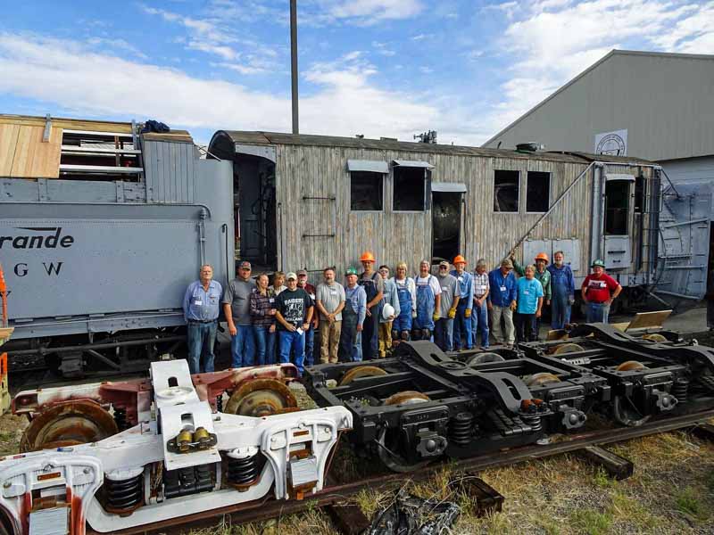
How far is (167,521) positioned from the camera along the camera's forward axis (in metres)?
3.61

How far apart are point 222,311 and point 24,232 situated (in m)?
2.77

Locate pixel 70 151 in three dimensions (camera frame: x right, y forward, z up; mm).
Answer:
(-4044, 7414, 1642)

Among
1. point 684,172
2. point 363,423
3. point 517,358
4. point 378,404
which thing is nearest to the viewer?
point 363,423

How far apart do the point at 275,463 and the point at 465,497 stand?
4.94 feet

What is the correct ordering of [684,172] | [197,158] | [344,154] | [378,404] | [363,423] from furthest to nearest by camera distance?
[684,172] → [344,154] → [197,158] → [378,404] → [363,423]

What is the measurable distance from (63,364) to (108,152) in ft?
10.0

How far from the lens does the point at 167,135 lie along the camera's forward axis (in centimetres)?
757

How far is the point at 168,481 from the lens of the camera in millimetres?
3525

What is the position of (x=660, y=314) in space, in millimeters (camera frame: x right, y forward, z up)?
(4392, 7625, -679)

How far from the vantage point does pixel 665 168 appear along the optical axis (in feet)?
67.1

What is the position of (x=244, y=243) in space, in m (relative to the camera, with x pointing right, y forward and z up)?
(-2.33, 10.84, 0.49)

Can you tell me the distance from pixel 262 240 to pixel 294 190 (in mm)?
2145

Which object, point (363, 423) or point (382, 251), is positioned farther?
point (382, 251)

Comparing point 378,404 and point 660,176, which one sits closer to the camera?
point 378,404

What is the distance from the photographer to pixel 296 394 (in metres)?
6.89

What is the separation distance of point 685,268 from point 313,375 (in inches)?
479

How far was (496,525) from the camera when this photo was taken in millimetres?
3830

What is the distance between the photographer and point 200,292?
729 cm

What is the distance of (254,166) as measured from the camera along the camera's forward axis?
1048cm

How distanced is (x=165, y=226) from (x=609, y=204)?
10.2 meters

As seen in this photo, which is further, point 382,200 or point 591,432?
point 382,200

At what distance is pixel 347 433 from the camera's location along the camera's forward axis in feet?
15.1
